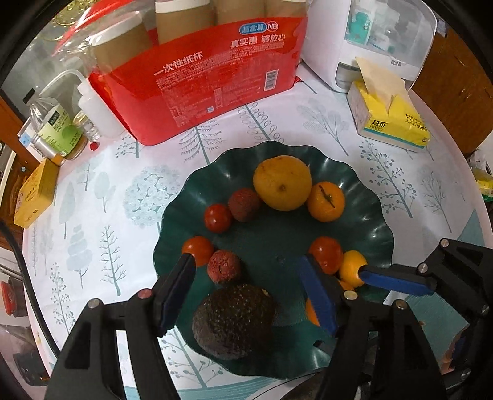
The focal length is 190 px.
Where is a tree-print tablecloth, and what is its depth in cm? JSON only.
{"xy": [92, 191], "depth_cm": 23.0}
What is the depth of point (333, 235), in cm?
17.9
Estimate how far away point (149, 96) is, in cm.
16.1
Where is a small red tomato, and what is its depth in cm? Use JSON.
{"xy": [198, 250], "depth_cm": 16.2}
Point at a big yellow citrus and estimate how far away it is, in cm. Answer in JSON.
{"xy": [282, 182], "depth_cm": 15.6}
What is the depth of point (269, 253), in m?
0.178
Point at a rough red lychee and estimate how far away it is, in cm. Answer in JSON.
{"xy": [224, 266], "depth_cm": 15.3}
